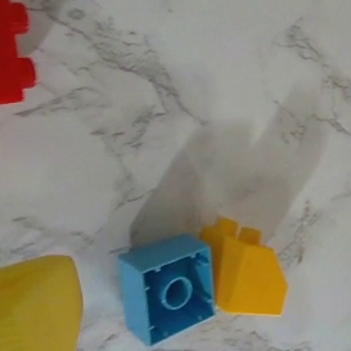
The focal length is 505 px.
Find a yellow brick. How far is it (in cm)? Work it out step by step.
Pixel: (247, 271)
Endpoints: (214, 275), (277, 260)
Apparent size = √((277 − 214)² + (275 − 260)²) = 65 px
True size ≈ 2.7 cm
Distance from the camera = focal length × true size / apparent size = 505 × 2.7 / 65 = 21.0 cm
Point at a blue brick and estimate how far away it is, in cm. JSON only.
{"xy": [168, 292], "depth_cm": 19.8}
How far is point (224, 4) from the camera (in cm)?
22.3
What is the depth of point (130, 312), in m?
0.195
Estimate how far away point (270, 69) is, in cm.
24.4
